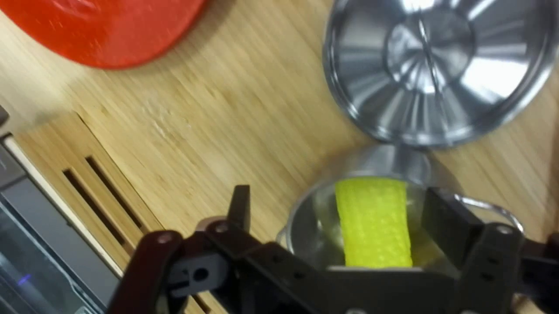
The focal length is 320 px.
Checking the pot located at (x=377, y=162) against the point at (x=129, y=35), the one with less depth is the pot located at (x=377, y=162).
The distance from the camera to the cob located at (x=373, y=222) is 19.1 cm.
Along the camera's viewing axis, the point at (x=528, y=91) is 17.0 cm out.
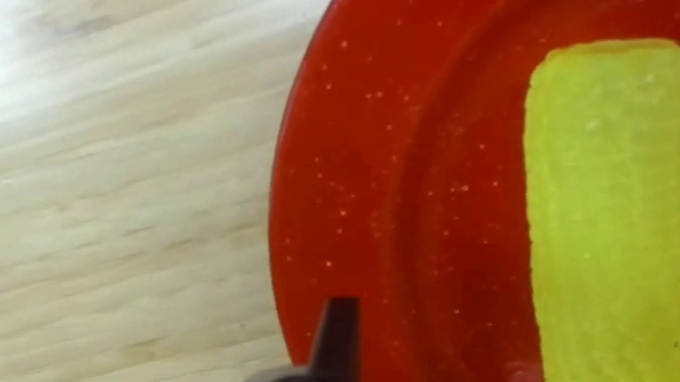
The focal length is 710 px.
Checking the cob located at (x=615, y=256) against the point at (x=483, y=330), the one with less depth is the cob located at (x=615, y=256).
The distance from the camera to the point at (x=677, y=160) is 15.5 cm.
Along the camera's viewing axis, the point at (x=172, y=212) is 24.0 cm out.
